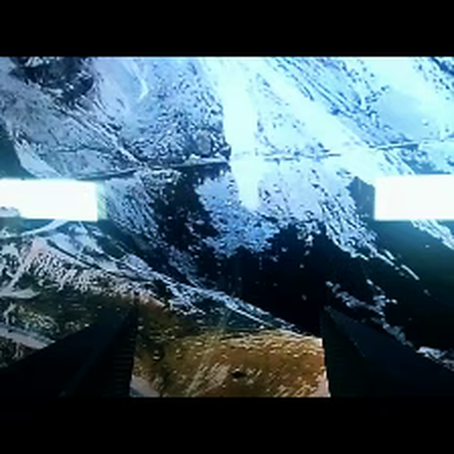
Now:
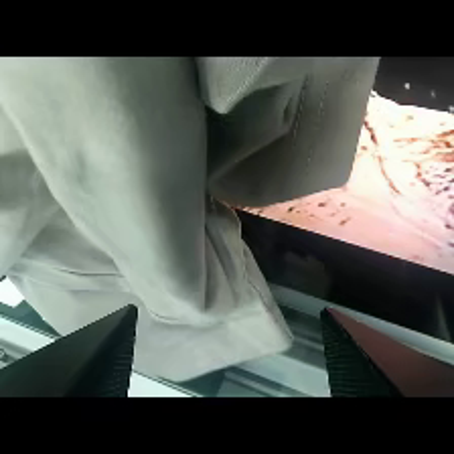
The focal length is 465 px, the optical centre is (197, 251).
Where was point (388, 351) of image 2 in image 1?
on the gripper
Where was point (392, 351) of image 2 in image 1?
on the gripper
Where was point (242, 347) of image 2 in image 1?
out of view
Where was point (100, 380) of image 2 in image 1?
on the gripper
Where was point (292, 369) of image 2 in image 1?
out of view
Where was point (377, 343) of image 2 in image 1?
on the gripper
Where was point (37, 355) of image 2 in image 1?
on the gripper
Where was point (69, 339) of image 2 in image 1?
on the gripper
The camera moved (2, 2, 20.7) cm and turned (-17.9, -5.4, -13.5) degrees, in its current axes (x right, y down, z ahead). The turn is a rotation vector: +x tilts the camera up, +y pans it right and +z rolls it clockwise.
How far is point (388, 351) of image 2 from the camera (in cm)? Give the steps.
Match in image 1: it moves with the camera, so can't triangulate
Estimated depth ≈ 12.6 cm
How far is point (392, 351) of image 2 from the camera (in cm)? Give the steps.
Match in image 1: it moves with the camera, so can't triangulate
Estimated depth ≈ 12.6 cm
